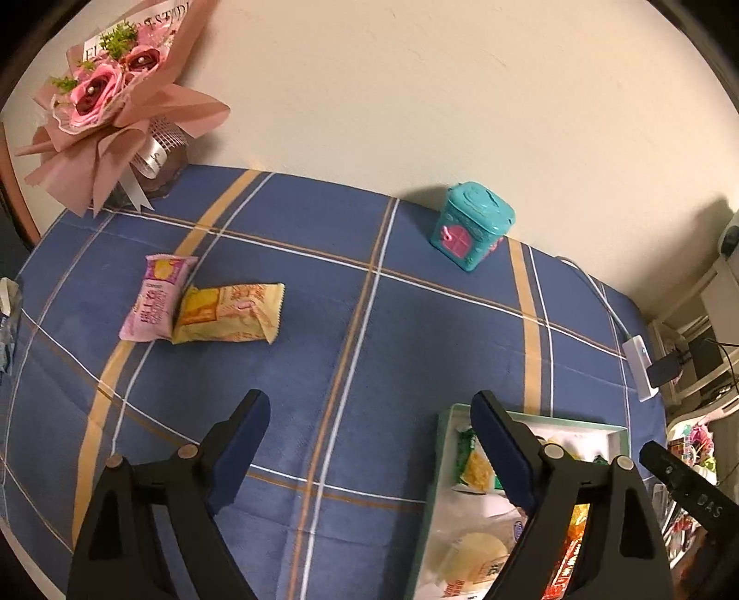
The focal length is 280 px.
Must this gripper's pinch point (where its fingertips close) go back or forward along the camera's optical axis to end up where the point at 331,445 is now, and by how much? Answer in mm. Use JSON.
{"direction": "forward", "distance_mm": 85}

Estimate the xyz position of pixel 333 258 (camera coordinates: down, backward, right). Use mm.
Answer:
(-66, -315, -39)

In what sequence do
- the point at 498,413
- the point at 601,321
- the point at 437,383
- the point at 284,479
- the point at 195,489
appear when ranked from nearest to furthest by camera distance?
the point at 195,489, the point at 498,413, the point at 284,479, the point at 437,383, the point at 601,321

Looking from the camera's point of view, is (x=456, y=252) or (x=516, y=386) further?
(x=456, y=252)

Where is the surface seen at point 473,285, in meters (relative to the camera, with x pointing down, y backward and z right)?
(-0.039, -0.338, 0.133)

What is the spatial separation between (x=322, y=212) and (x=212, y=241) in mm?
147

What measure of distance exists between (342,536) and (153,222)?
0.436m

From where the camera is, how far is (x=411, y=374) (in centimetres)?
26.0

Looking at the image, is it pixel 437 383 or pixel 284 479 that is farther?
pixel 437 383

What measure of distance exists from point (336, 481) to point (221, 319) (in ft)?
0.541

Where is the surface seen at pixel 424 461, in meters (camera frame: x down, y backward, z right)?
(0.125, -0.220, 0.049)

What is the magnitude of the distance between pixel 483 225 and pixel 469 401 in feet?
0.619

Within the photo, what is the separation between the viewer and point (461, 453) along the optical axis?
0.212m

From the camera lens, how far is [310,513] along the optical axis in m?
0.182

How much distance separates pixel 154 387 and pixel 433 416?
0.864 feet

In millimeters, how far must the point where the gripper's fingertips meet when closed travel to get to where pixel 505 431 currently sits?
68

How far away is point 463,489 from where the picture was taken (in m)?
0.192

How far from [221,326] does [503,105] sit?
0.408m

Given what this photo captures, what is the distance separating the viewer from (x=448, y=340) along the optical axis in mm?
287

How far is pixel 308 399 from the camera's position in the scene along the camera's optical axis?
0.761 feet

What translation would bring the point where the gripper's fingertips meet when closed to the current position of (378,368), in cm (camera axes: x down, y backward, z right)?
(1.2, -12.8, 1.0)

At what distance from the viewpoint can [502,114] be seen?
26.4cm

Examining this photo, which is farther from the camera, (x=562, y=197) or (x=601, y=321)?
(x=601, y=321)

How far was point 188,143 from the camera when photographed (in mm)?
350

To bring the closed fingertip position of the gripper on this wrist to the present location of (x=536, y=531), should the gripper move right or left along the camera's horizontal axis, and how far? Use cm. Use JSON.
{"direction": "right", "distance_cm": 3.7}

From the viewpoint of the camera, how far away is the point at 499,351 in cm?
29.2

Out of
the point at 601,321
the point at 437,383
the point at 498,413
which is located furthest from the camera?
the point at 601,321
